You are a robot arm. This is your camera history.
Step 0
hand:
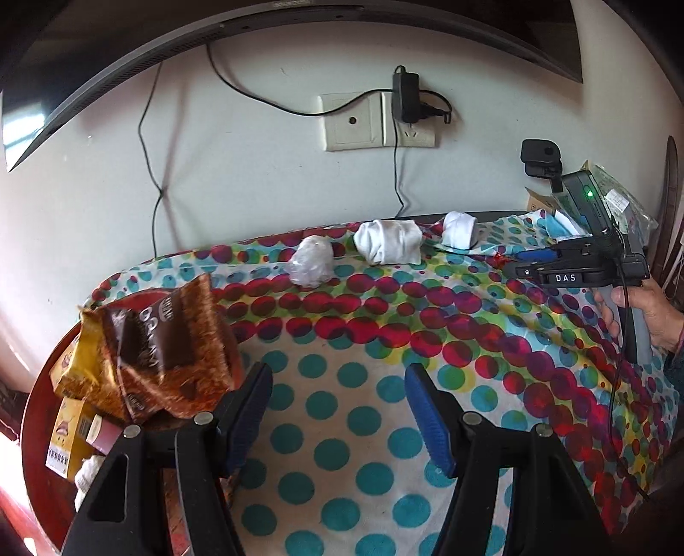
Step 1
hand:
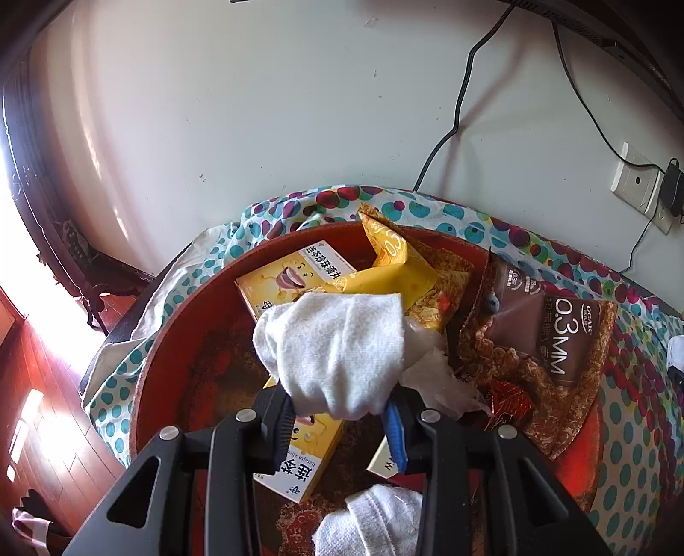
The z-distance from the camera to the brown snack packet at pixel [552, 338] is 11 cm.
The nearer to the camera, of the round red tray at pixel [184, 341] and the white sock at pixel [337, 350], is the white sock.
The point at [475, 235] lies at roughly 27 cm from the camera.
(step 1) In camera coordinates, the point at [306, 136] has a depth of 35 cm.
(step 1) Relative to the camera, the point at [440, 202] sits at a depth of 27 cm.
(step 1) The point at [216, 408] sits 16 cm from the camera.
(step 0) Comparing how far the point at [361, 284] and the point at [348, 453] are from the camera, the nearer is the point at [348, 453].
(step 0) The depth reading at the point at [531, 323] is 22 cm.
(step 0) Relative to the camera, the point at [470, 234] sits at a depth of 29 cm.
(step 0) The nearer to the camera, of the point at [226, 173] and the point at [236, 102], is the point at [236, 102].
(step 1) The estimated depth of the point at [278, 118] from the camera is 34 cm.
